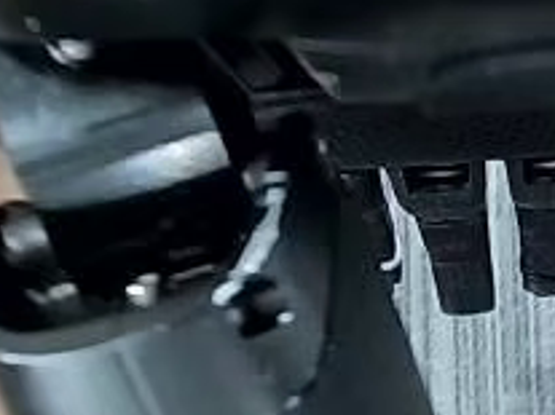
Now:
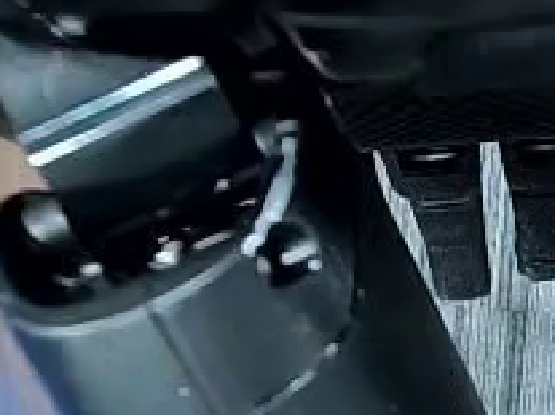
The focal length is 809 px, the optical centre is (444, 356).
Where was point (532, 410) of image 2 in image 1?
out of view
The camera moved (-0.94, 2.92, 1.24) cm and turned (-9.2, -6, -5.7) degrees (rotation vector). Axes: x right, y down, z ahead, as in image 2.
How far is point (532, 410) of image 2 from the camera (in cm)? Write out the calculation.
In image 1: out of view, so can't triangulate
Depth ≈ 58.9 cm
